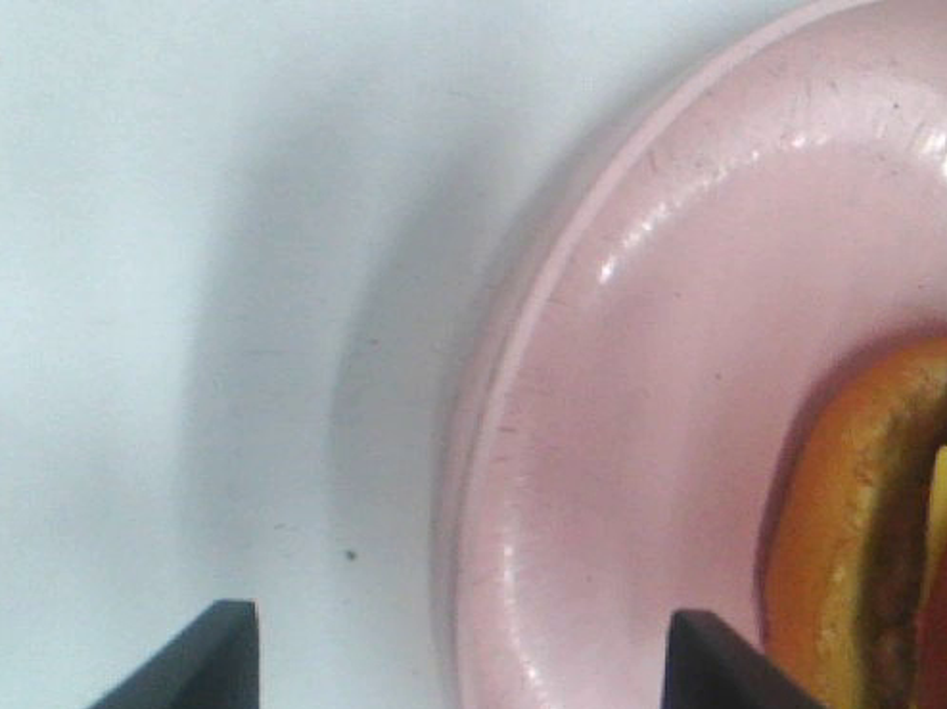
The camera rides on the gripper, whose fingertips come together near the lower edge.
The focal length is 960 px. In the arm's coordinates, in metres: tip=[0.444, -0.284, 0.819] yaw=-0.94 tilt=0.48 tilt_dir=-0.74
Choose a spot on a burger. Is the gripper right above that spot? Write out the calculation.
Burger: pixel (926, 554)
Spot straight below the gripper: (315, 517)
Gap right in the image ~ 0.099 m
Gap up in the image ~ -0.007 m
Image right, in the arm's axes = (cos(yaw), sin(yaw)) = (cos(-0.94), sin(-0.94)) = (0.590, -0.808)
Image up, in the arm's axes = (-sin(yaw), cos(yaw)) = (0.808, 0.590)
Move = gap right * image right + gap up * image up = 0.099 * (0.590, -0.808) + (-0.007) * (0.808, 0.590) = (0.053, -0.084) m
Target = tip + move = (0.444, -0.284) + (0.053, -0.084) = (0.497, -0.368) m
Length of the move = sqrt(0.053**2 + (-0.084)**2) = 0.099 m
Lined up (within 0.02 m)? 0.099 >= 0.02, so no
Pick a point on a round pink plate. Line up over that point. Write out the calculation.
Round pink plate: pixel (863, 181)
Spot straight below the gripper: (315, 517)
Gap right in the image ~ 0.115 m
Gap up in the image ~ 0.058 m
Image right, in the arm's axes = (cos(yaw), sin(yaw)) = (cos(-0.94), sin(-0.94)) = (0.590, -0.808)
Image up, in the arm's axes = (-sin(yaw), cos(yaw)) = (0.808, 0.590)
Move = gap right * image right + gap up * image up = 0.115 * (0.590, -0.808) + 0.058 * (0.808, 0.590) = (0.115, -0.059) m
Target = tip + move = (0.444, -0.284) + (0.115, -0.059) = (0.559, -0.343) m
Length of the move = sqrt(0.115**2 + (-0.059)**2) = 0.129 m
Lined up before the move (within 0.02 m)? 0.129 >= 0.02, so no
